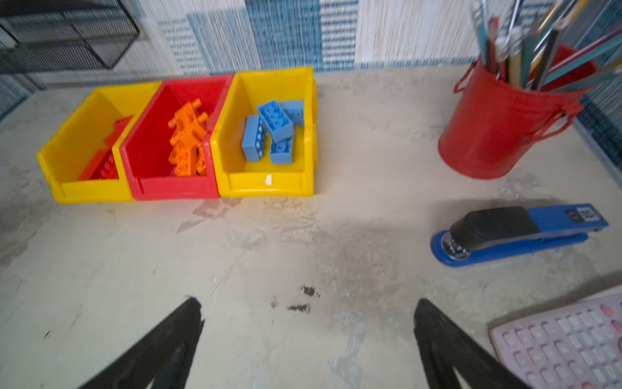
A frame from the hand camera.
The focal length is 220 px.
Q: In the wrist camera image, what side-to-side and up-down translation aligns the tool tip with the pink calculator near (566,340)?
A: 21.5 centimeters to the right and 9.6 centimeters down
Q: What's the straight-line gap from fingertip to the blue stapler near (514,232)?
A: 20.2 centimeters
